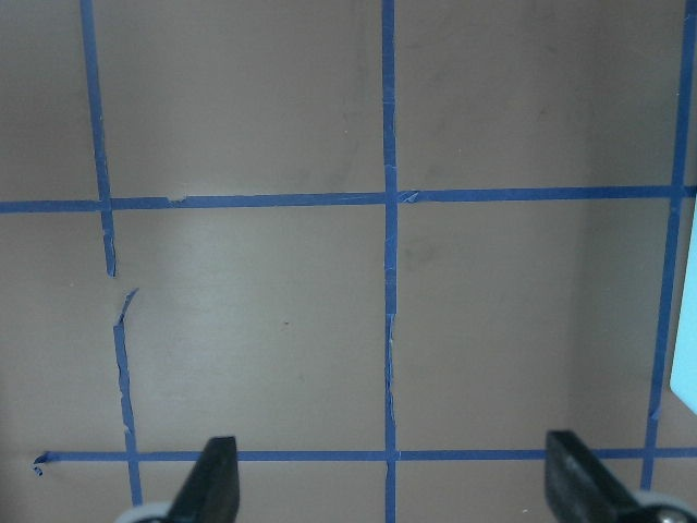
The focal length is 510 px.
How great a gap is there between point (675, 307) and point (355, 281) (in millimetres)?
279

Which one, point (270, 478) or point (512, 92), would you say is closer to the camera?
point (512, 92)

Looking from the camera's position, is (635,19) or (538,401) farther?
(538,401)

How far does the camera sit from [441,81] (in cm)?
40.8

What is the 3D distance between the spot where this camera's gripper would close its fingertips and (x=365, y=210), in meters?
0.29

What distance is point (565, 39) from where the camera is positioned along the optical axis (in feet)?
1.31

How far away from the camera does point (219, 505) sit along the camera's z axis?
4.93 inches

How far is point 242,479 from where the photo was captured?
0.49 m

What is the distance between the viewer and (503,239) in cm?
43.2

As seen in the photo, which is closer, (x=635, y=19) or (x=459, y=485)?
(x=635, y=19)

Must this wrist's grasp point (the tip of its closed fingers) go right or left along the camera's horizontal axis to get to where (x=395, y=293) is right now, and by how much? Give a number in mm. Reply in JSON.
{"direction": "right", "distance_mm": 28}

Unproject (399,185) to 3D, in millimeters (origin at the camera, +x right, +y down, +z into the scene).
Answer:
(41, -64, 425)

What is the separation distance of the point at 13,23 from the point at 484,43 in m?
0.38

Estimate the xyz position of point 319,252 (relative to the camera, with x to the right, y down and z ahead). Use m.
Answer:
(-0.027, -0.008, 0.439)

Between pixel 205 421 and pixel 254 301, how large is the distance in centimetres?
12.7

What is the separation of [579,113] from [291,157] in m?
0.24

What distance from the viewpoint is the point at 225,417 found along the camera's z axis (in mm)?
474

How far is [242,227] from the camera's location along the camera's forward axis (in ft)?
1.43

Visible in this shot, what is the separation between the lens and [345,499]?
0.49 m

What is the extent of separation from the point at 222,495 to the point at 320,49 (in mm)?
359

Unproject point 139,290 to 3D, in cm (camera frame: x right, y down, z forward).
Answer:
(-18.8, 2.6, 45.1)

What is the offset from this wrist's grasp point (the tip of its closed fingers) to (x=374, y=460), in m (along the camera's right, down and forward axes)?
(0.010, 0.130, 0.317)

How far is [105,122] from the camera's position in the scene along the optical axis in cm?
42.3

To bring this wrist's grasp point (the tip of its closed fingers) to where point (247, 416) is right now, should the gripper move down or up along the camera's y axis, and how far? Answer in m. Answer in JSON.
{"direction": "down", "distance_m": 0.087}

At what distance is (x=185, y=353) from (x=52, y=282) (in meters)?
0.13
